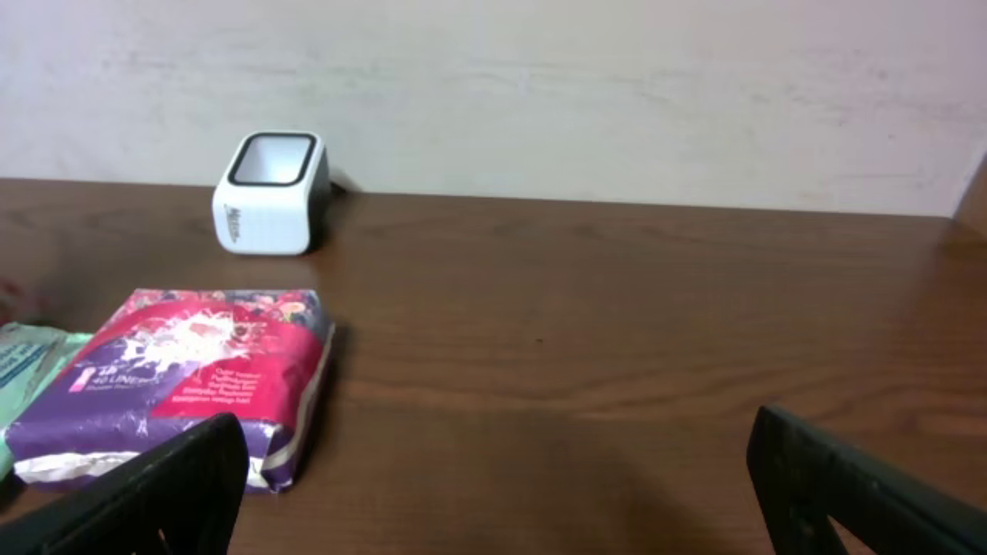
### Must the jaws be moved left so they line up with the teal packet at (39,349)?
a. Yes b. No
a.

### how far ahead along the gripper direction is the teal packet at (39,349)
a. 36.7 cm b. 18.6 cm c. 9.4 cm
b.

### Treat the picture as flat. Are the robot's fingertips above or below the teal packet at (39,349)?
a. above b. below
b.

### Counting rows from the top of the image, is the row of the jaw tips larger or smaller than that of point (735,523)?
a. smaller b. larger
a.

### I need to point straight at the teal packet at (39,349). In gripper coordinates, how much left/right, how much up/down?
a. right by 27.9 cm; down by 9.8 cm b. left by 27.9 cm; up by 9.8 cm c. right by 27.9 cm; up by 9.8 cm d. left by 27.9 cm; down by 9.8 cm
d.

